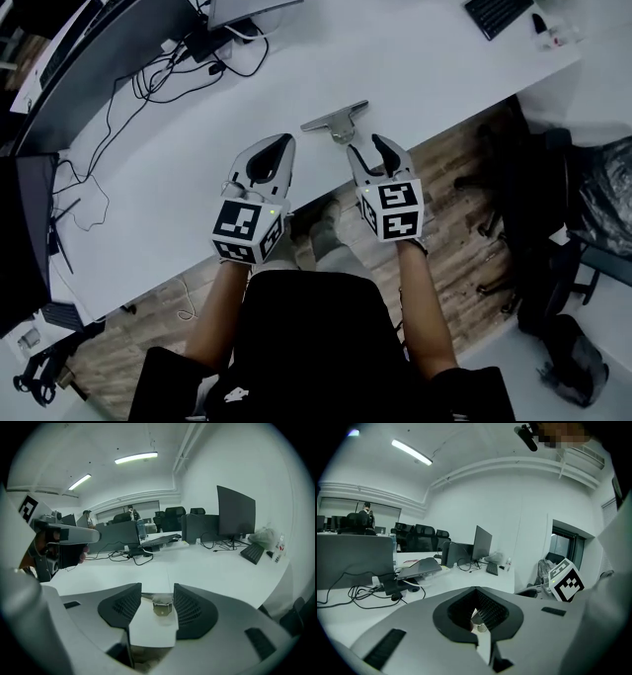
What distance separates pixel (x=488, y=531) from the camera? No need to be exact. Reply in plain English.

5 feet from the camera.

how far is pixel (x=512, y=544) from pixel (x=457, y=492) in real life
No need to be exact. Reply in plain English.

It's about 7 feet.

What is the range offset of pixel (x=512, y=544) behind pixel (x=458, y=551)? No need to be exact. Reply in plain English.

Around 2 feet deeper.

distance camera pixel (x=498, y=521)
No need to be exact. Reply in plain English.

Its depth is about 5 feet.

What distance separates pixel (x=412, y=500) from pixel (x=488, y=531)? No need to be exact. Reply in plain English.

The distance is about 9 feet.

If you measured straight from pixel (x=535, y=535) to pixel (x=458, y=551) with a ruler, what would you get? No need to be exact. Reply in plain English.

I get 4 feet.

How far is pixel (x=535, y=535) from me, looking through this camera? No need to be exact. Reply in plain English.

The depth is 4 feet.

